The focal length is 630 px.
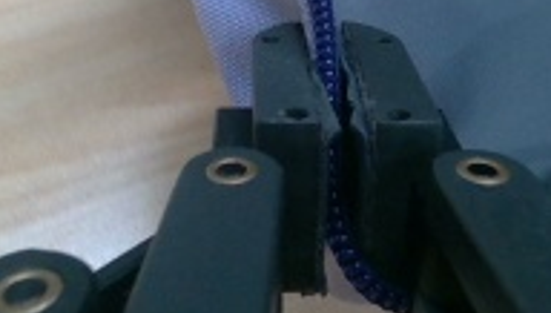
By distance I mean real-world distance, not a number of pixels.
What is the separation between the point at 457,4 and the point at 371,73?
45mm

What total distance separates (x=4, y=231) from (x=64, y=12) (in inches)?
2.99

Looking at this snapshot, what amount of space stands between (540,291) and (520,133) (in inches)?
2.37

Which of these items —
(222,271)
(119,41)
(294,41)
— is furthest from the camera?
(119,41)

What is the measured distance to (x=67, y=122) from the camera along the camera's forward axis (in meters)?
0.186

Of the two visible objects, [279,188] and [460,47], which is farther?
[460,47]

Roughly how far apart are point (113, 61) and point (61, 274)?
146 mm

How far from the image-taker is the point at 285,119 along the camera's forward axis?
78mm

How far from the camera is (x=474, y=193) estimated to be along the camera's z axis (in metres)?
0.070

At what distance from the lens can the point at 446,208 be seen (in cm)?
6.9

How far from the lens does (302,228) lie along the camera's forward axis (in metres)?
0.084

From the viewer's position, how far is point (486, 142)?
0.363ft

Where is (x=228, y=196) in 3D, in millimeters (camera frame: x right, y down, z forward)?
(-5, 4, 69)

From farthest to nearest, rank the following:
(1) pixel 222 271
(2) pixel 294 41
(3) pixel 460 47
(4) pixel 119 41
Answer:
(4) pixel 119 41 → (3) pixel 460 47 → (2) pixel 294 41 → (1) pixel 222 271

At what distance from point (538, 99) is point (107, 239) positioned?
0.116m

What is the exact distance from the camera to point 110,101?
192 millimetres

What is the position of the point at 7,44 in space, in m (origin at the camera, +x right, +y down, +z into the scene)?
(-0.085, -0.036, 0.195)

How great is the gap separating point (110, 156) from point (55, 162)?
0.015 meters

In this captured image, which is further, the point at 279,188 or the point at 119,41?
the point at 119,41

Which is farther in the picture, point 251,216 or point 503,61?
point 503,61

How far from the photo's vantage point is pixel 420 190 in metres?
0.078

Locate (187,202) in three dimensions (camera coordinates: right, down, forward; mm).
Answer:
(-9, 5, 68)

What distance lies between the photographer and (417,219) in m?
0.080
